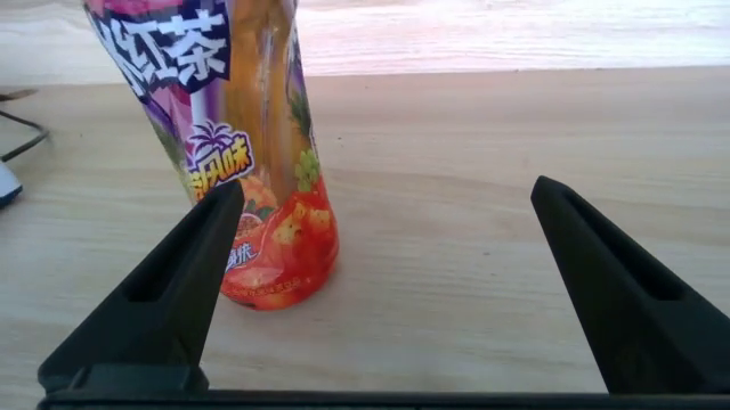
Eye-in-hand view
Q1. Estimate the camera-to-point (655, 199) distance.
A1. 8.1 inches

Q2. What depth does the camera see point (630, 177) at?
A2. 8.8 inches

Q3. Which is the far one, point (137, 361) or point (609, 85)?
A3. point (609, 85)

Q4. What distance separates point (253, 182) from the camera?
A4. 5.4 inches

